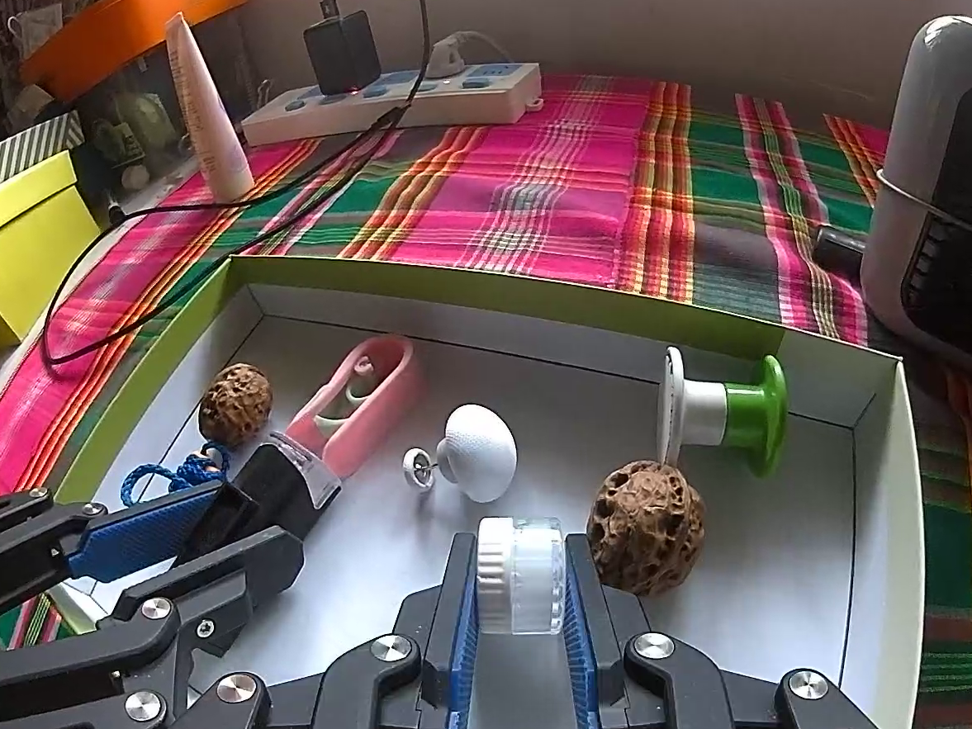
1. please estimate depth for the white knob at (477, 451)
Tell me briefly.
About 5.0 in.
2. From this photo, how wide is the white lid at (523, 575)? Tell me briefly.
About 0.7 in across.
